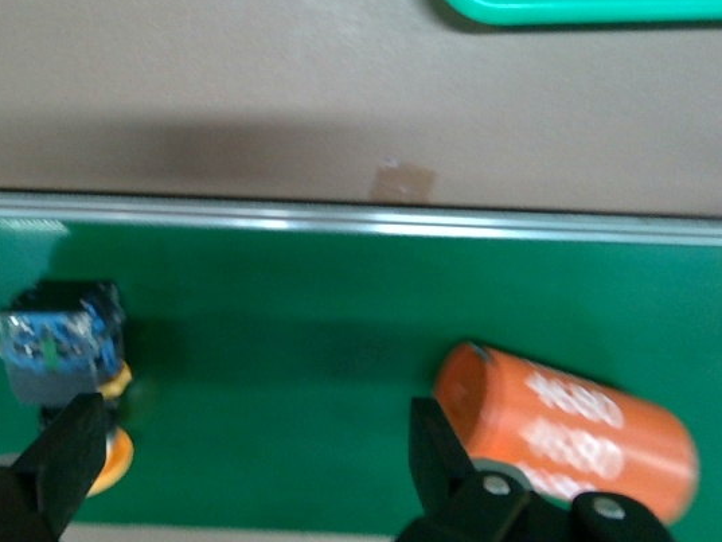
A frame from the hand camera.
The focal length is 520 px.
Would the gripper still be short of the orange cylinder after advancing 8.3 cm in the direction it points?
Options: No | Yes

No

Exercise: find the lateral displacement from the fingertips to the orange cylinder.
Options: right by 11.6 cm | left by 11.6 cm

right by 11.6 cm

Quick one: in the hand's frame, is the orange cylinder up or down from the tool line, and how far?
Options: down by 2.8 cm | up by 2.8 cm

down by 2.8 cm

